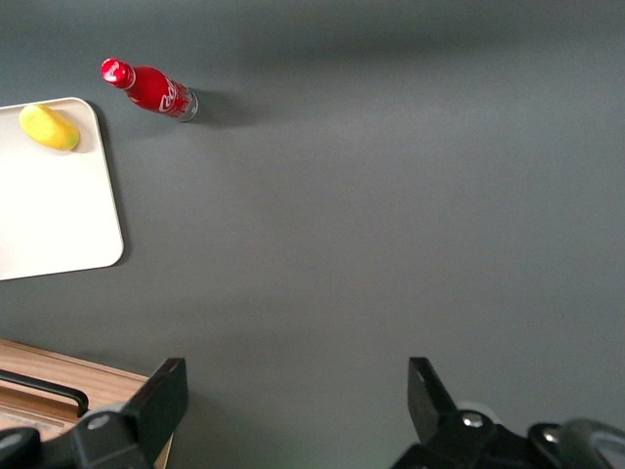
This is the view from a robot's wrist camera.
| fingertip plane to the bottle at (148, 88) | 32 centimeters |
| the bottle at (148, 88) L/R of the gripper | left |
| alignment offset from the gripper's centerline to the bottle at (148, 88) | left: 19 centimeters, up: 19 centimeters |
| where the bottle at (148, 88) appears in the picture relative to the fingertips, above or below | above |
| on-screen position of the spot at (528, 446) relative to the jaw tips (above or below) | below |
